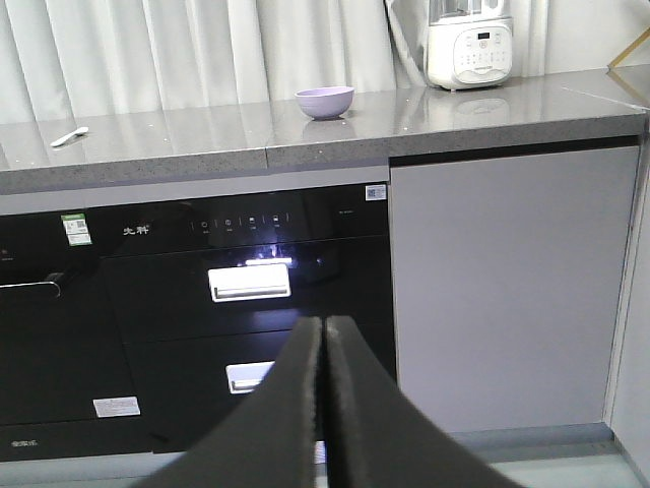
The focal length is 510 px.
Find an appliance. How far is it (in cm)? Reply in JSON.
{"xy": [468, 51], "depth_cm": 126.6}
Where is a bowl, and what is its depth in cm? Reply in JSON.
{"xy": [326, 102], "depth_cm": 109.0}
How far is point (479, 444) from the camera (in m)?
1.227
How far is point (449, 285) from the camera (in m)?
1.047
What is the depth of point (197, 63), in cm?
150.2
